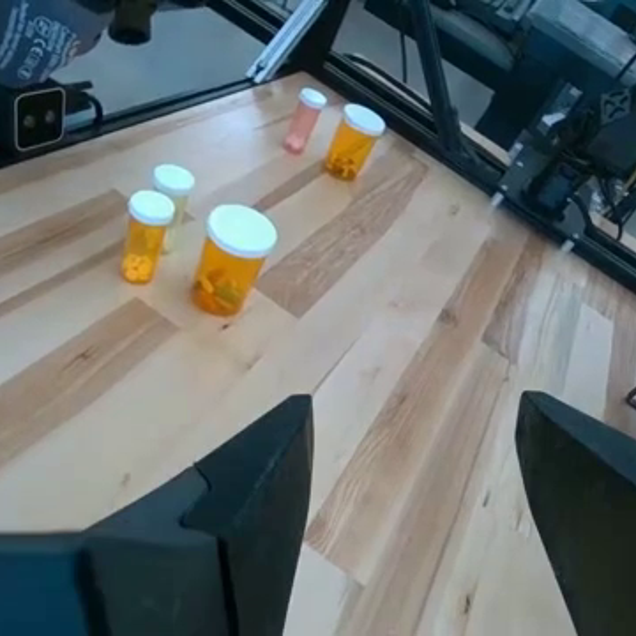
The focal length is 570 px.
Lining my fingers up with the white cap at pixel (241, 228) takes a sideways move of 9.0 cm left.
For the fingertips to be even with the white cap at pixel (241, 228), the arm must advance 26.8 cm.
